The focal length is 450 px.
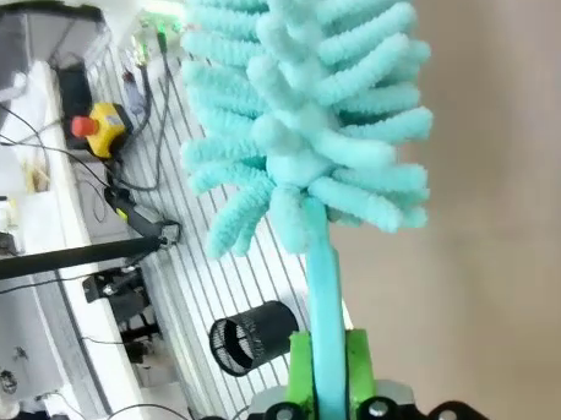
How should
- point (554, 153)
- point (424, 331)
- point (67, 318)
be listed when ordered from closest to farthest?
1. point (554, 153)
2. point (424, 331)
3. point (67, 318)

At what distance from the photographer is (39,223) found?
0.830 m

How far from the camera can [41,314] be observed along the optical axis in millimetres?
888

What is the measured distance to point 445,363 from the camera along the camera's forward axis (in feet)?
1.064

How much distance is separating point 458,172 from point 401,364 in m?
0.165

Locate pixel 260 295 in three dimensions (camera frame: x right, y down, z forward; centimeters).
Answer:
(-2.8, 11.7, 60.2)

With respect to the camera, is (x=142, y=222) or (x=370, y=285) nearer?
(x=370, y=285)

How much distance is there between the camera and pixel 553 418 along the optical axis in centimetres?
26.7

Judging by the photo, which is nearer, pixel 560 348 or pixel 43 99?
pixel 560 348

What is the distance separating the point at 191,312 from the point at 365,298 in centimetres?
42.3

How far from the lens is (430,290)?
329 mm

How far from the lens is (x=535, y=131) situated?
0.268 m

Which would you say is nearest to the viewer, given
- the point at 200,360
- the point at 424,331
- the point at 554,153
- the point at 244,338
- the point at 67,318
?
the point at 554,153

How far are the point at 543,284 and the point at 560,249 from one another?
2.8 cm

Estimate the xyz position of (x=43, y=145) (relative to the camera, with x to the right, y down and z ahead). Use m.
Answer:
(-0.460, -0.133, 0.781)

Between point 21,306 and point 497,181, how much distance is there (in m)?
0.958

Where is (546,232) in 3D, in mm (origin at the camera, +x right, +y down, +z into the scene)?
(183, 12, 269)

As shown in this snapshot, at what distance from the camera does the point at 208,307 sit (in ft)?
2.235

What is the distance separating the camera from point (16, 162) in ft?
2.444

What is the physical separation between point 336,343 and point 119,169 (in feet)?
2.473

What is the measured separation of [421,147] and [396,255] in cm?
8.8

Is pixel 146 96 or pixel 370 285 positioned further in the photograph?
pixel 146 96

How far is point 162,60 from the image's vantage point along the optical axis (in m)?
0.685
